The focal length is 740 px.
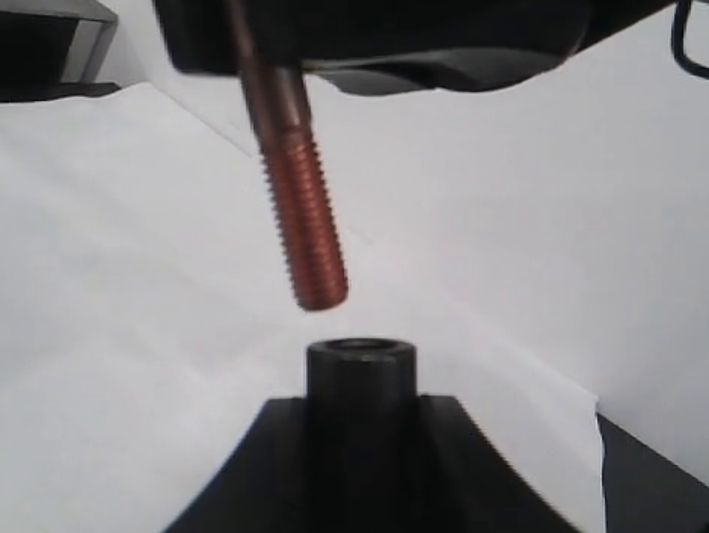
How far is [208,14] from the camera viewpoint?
0.340 feet

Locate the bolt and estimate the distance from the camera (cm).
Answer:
(303,203), 11.1 cm

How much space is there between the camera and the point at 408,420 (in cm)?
11.1

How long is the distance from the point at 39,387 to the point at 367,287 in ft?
1.18

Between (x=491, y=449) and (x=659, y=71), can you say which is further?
(x=659, y=71)

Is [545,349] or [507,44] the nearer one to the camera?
[507,44]

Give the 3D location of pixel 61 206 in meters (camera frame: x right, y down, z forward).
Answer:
(-0.211, -0.044, 0.536)

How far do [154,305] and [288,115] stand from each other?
1.350 feet

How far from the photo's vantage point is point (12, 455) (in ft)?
1.13

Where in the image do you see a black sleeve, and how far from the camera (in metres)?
(362,461), 0.107 metres

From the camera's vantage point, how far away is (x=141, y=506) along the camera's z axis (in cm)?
35.9

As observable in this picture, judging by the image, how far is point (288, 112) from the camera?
10.7cm

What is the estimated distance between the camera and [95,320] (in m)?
0.45

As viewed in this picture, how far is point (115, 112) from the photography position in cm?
72.2

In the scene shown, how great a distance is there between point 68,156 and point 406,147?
1.060 feet

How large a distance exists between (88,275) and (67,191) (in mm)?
103

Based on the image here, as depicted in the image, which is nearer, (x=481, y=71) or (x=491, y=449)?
(x=491, y=449)

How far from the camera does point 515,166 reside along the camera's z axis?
722 mm

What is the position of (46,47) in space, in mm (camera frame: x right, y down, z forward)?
(-307, -218, 739)
